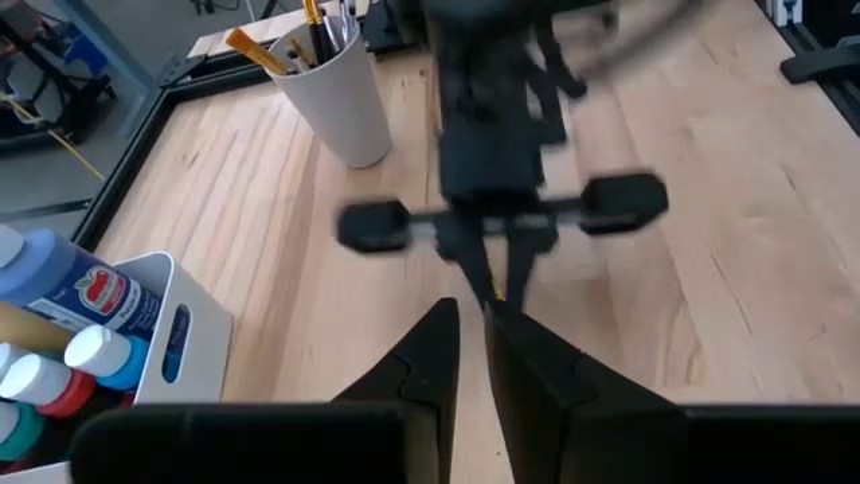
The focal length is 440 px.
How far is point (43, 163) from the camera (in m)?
2.407
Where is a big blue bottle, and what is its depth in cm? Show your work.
Position in the image: (58, 283)
Opposite edges: (57, 324), (88, 253)
Size in the image = sqrt((88 - 57)**2 + (324 - 253)**2) = 77 px
Physical size ~ 4.9 cm
Depth = focal length * physical size / size in the image = 440 * 4.9 / 77 = 28.0 cm
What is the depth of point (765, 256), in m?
0.289
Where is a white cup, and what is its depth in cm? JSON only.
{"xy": [332, 93], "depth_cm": 36.6}
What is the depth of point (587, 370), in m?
0.068
